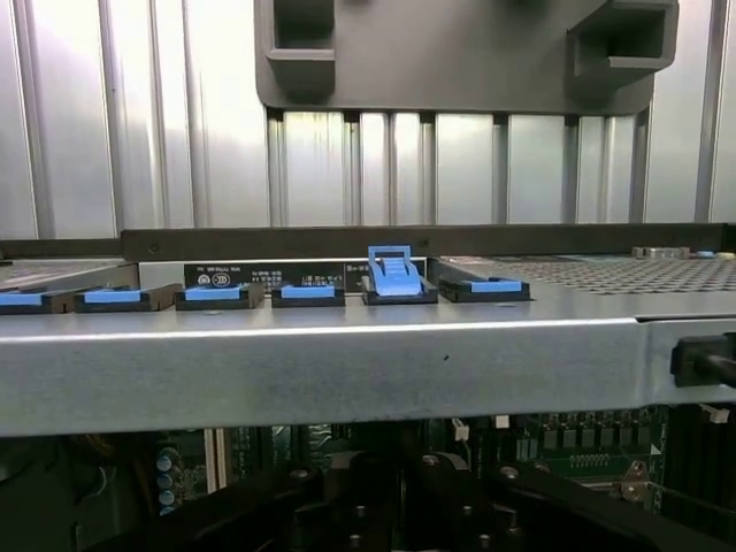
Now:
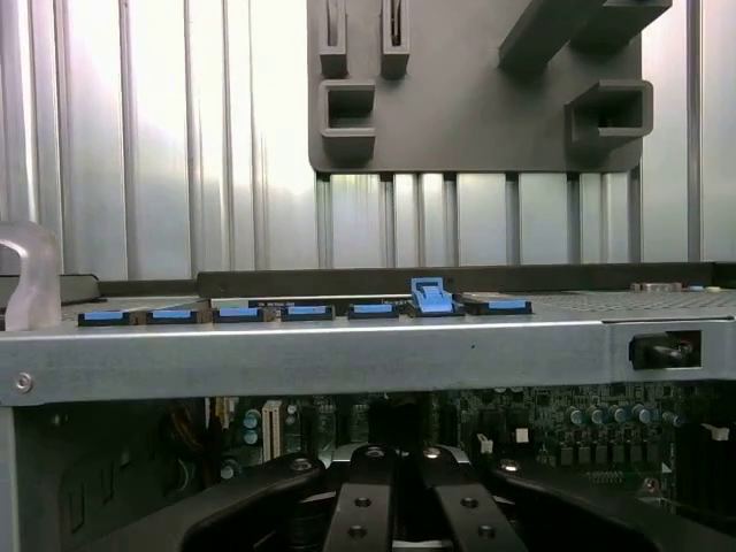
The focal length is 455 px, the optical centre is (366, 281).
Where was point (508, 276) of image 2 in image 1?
[494, 238]
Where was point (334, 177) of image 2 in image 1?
[288, 116]
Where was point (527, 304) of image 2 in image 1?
[524, 286]
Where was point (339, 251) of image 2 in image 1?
[295, 202]
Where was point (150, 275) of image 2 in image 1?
[64, 231]
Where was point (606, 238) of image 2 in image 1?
[605, 193]
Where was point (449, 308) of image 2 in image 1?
[416, 291]
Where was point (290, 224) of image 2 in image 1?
[235, 171]
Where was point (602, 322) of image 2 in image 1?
[636, 320]
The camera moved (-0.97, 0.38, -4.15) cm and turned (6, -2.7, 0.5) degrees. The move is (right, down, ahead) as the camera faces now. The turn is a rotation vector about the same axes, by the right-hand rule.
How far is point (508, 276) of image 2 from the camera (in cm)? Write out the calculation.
Match in image 1: (494, 238)
Lens distortion: small
Without the rotation = (494, 238) rotated by (-6, 2.7, -0.5) degrees = (517, 284)
Disparity in x = 517 - 508 = 9 px, too small to triangulate
Depth by eye ~ 27.2 cm
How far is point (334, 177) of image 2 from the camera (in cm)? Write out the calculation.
Match in image 1: (288, 116)
Lens distortion: small
Without the rotation = (288, 116) rotated by (-6, 2.7, -0.5) degrees = (311, 170)
Disparity in x = 311 - 334 = -23 px
Pixels from centre = 311 - 366 = -55 px
Depth = (focal length * move right - pixels from centre * move ahead) / disparity = (455 * (-0.97) - (-55) * (-4.15)) / (-23) = (-441.35 - 228.25) / (-23) = -669.6 / (-23) = 29.1 cm
